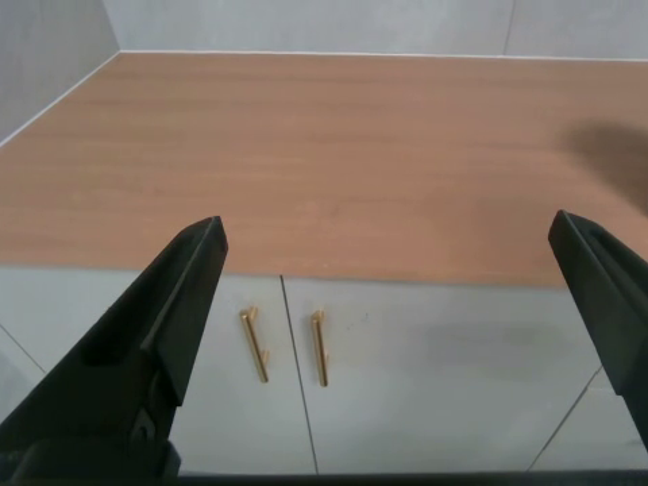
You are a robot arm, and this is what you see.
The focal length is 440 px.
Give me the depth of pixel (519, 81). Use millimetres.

793 mm

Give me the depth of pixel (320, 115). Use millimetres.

700 mm

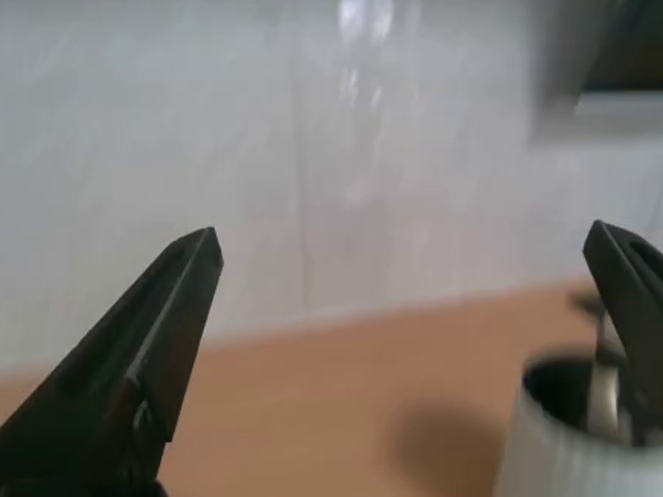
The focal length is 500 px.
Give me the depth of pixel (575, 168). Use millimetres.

980 mm

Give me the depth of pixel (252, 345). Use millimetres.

814 mm

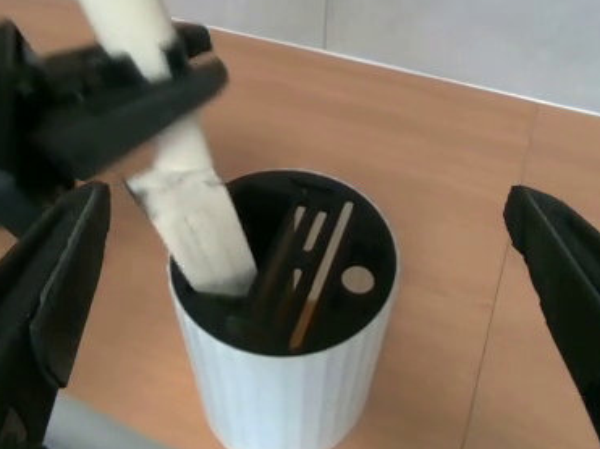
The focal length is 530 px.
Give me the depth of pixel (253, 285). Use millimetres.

334 mm

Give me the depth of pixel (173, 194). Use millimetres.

269 mm

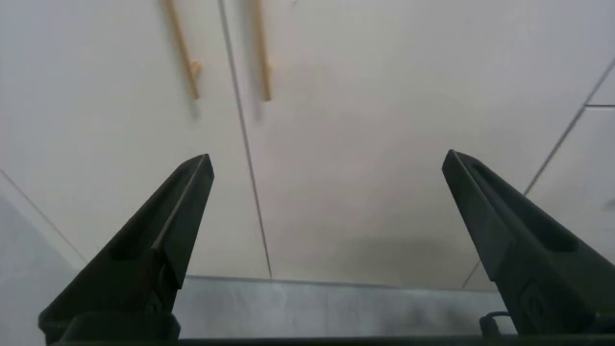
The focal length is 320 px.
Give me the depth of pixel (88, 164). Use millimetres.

453 mm

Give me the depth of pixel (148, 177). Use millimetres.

468 mm

